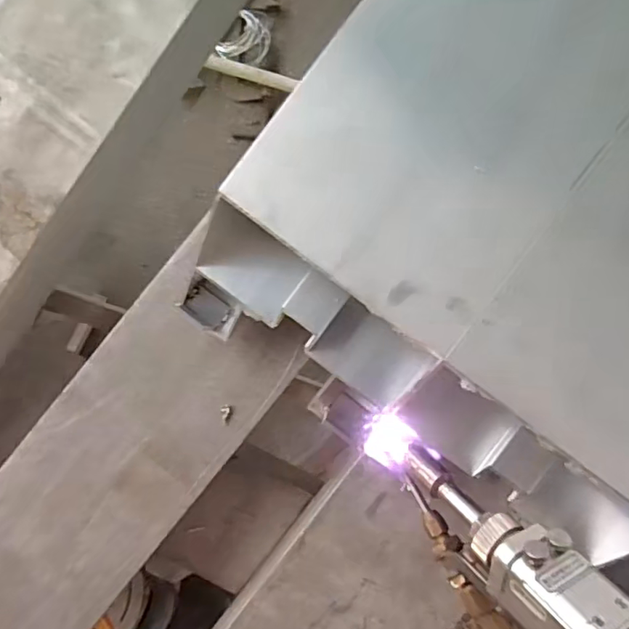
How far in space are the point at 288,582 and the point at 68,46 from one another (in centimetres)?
40.9

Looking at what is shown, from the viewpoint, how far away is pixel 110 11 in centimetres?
39.5

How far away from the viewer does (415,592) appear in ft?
1.226

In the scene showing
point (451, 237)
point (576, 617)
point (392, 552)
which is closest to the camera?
point (576, 617)

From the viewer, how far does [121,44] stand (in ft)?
1.291

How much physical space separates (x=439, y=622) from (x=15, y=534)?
30.1cm

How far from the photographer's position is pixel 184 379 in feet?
1.270

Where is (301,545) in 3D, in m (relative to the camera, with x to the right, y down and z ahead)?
(-0.009, 0.159, 0.374)

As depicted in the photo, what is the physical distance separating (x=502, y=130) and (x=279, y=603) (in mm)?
334

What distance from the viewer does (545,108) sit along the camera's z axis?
0.939 feet

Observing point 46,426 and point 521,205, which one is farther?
point 46,426

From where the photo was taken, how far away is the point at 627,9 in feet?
0.935

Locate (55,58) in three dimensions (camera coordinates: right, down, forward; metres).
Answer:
(-0.184, -0.182, 0.397)

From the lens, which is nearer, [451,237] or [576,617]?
[576,617]

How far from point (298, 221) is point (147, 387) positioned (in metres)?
0.176

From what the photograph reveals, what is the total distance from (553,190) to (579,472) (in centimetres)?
15.0

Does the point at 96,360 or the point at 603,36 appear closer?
the point at 603,36

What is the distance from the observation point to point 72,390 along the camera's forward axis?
0.390 m

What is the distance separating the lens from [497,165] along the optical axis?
0.943 feet

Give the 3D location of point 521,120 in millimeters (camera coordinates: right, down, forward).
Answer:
(110, -103, 287)

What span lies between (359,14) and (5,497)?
39.2 centimetres

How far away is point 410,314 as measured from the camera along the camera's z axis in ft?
0.946

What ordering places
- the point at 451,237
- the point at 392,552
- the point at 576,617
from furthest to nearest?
the point at 392,552
the point at 451,237
the point at 576,617
